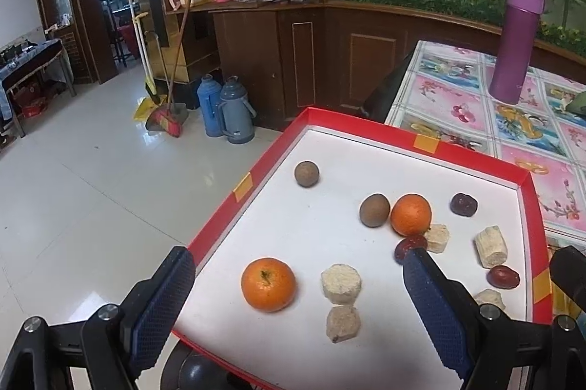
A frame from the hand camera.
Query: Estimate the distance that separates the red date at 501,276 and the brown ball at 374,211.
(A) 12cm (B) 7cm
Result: (A)
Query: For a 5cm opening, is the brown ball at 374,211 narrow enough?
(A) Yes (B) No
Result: (A)
